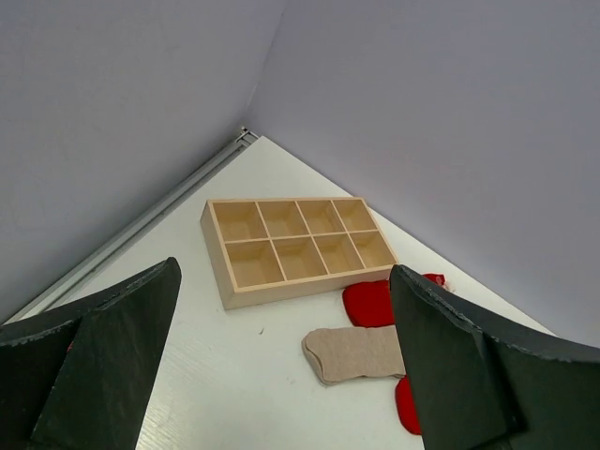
(1) Relative to the gripper's fingertips, what are the x, y and z of the beige sock? Camera axes x right, y down, z forward; units metres.
Solution: (0.067, 0.167, 0.385)
